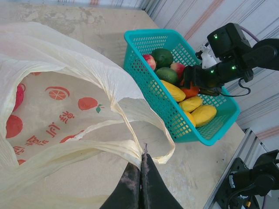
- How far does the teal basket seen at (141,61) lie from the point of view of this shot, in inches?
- ~16.1 in
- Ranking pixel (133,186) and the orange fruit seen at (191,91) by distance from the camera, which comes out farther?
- The orange fruit seen at (191,91)
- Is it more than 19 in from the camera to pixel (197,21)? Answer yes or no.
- Yes
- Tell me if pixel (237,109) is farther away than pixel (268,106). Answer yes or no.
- No
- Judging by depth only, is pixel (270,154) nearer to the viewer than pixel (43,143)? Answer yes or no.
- No
